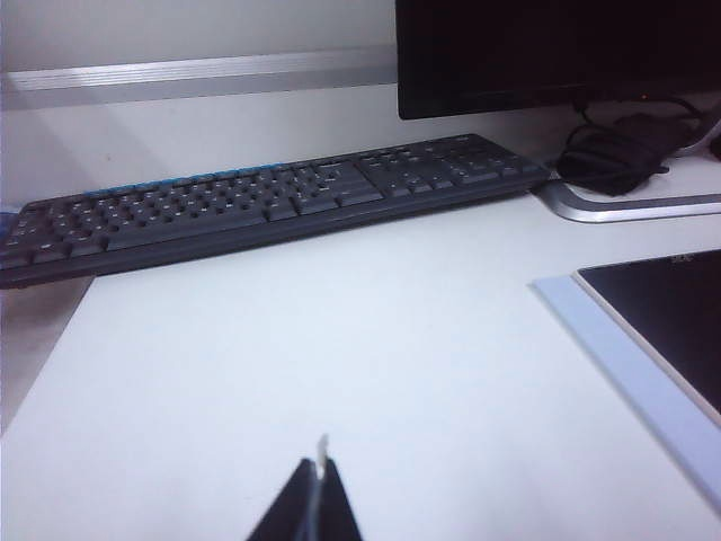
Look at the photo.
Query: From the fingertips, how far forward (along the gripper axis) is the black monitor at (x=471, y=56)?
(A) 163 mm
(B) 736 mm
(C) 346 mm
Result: C
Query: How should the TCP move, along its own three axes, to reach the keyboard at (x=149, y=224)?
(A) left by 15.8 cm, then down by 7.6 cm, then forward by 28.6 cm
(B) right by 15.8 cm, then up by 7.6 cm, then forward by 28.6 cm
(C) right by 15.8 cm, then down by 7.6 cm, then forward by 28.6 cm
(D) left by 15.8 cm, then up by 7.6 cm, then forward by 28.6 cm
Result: A
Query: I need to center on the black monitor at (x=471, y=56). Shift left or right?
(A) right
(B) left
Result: A
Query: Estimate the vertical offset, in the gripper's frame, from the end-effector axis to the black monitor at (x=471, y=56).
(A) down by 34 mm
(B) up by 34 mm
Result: B
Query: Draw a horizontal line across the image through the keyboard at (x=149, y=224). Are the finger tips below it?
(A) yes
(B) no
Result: A
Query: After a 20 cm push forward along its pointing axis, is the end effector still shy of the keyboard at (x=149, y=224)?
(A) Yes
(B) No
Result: A
